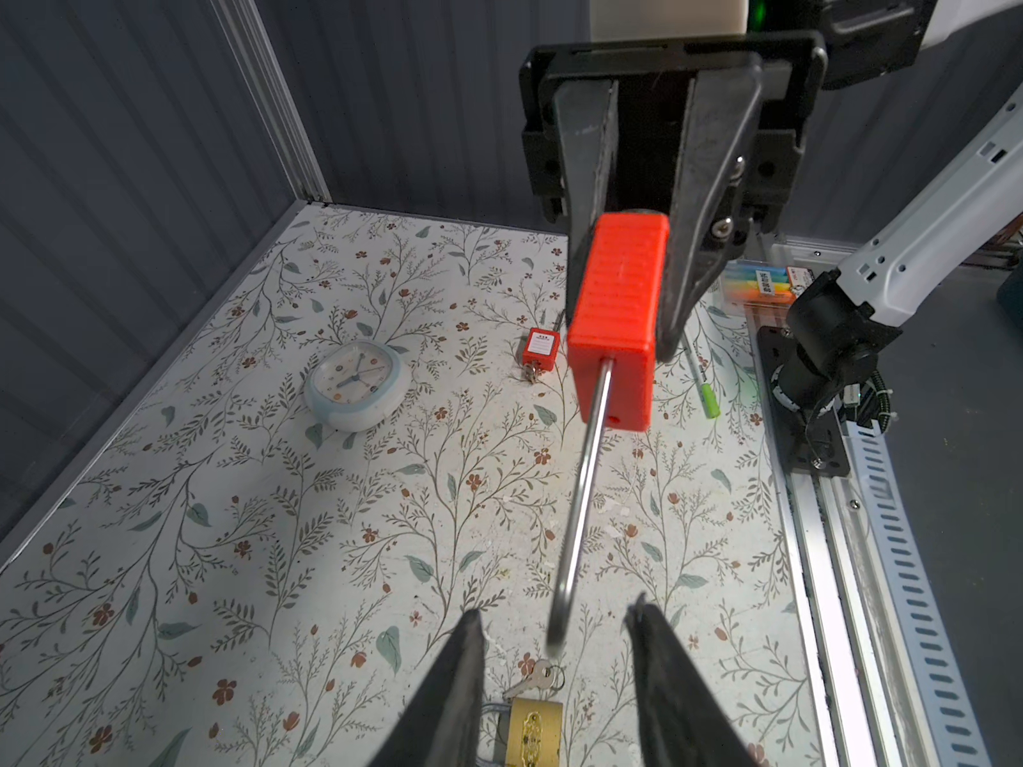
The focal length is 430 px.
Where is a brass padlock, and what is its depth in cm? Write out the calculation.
Position in the image: (532, 730)
Opposite edges: (508, 731), (561, 735)
Span in the image = √((561 - 508)² + (735 - 731)²) = 53 px
Real span ≈ 4.0 cm
Depth = focal length × real span / span in the image = 430 × 4.0 / 53 = 32.5 cm
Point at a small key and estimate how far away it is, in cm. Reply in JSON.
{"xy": [539, 678], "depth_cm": 34.9}
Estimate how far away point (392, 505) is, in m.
0.428
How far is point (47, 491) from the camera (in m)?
0.426
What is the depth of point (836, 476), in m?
0.462
